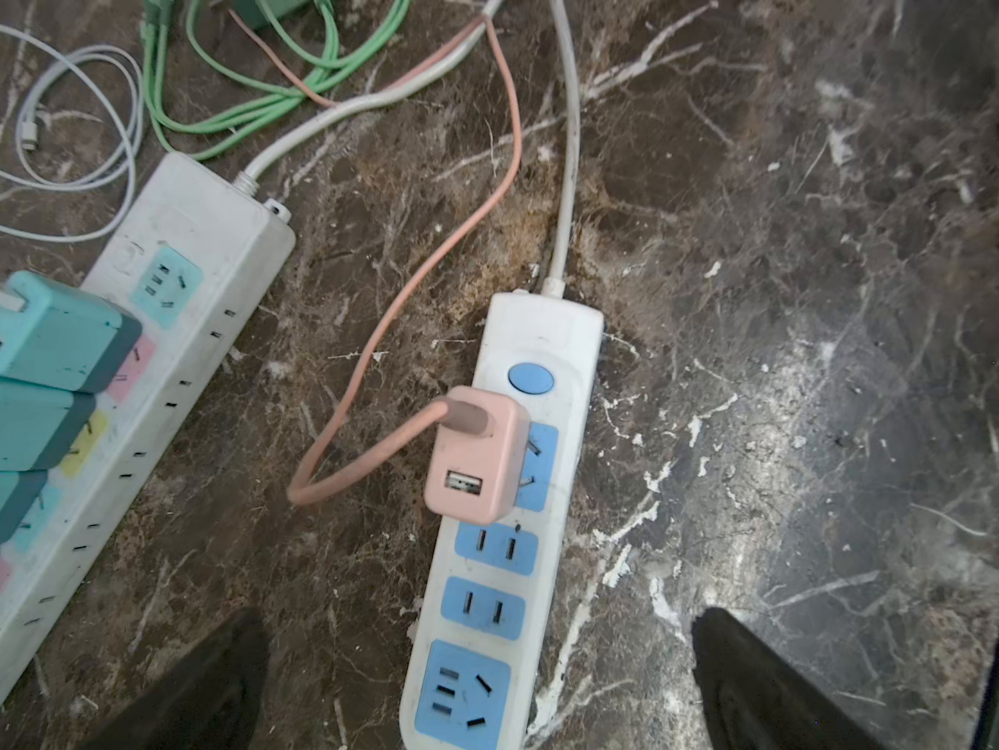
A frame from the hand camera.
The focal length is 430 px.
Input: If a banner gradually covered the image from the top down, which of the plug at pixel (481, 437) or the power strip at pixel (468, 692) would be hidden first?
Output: The plug.
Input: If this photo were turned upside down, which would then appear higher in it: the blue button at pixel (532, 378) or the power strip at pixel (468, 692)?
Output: The power strip.
